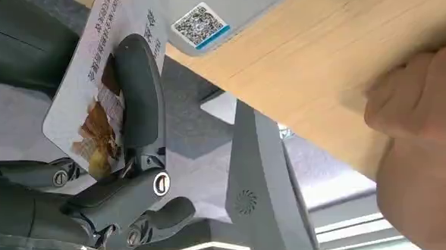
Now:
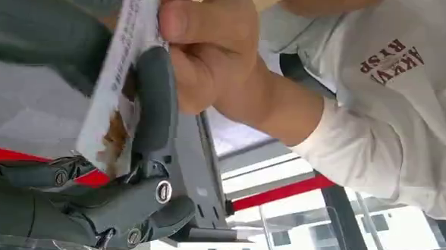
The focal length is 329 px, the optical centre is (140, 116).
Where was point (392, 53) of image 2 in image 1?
out of view
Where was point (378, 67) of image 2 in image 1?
out of view
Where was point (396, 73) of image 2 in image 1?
out of view
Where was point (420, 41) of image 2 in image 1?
out of view
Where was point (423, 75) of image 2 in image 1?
out of view
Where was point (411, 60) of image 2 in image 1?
out of view
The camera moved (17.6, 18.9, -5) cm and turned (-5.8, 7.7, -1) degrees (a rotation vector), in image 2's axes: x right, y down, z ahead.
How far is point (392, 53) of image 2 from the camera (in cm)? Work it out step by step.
In image 1: out of view, so can't triangulate
Estimated depth ≈ 58.6 cm
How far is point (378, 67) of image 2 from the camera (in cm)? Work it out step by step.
In image 1: out of view, so can't triangulate
Estimated depth ≈ 60.1 cm
